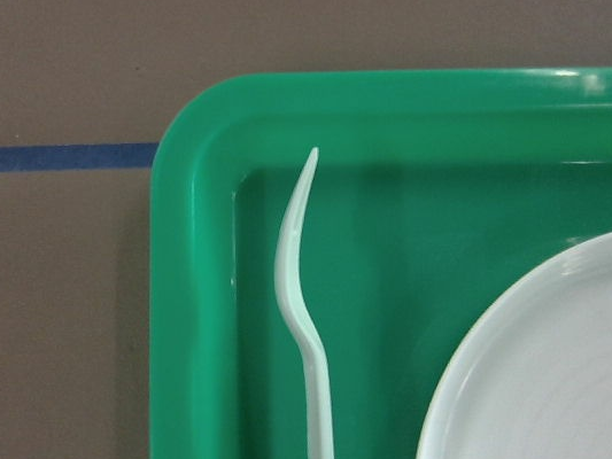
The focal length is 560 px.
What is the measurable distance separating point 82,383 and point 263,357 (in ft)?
0.223

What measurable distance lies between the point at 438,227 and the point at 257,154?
0.070 metres

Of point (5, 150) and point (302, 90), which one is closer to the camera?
point (302, 90)

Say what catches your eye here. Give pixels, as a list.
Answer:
- fork (302, 304)

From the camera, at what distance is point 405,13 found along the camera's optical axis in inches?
8.61

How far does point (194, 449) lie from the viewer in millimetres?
175

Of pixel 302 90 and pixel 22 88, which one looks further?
pixel 22 88

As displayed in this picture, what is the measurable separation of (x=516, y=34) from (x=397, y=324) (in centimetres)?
12.2

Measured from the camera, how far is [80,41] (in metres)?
0.221

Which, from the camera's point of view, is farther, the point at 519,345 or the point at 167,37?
the point at 167,37

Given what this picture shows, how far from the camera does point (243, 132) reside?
189 millimetres

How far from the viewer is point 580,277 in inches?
7.44

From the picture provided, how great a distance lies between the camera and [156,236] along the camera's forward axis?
0.181 m

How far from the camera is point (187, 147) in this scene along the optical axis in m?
0.184

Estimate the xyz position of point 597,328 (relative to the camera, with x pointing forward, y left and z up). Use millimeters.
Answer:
(190, -102, -35)

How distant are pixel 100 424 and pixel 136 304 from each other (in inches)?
1.75

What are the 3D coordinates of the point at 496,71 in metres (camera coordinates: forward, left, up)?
(0.178, -0.061, 0.051)

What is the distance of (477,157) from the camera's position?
19.9cm
